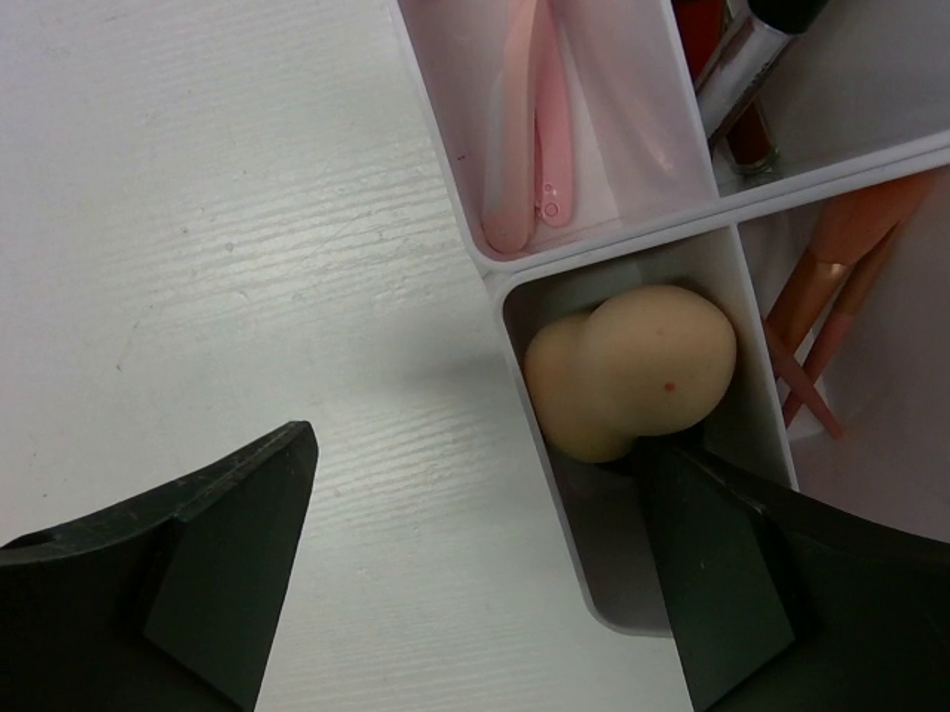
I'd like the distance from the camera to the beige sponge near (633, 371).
11.3cm.

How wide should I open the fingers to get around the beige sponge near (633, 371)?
3.0cm.

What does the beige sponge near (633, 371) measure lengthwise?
4.6cm.

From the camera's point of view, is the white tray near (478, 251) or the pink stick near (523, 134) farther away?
The pink stick.

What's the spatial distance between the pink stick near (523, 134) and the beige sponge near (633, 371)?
10.3cm.

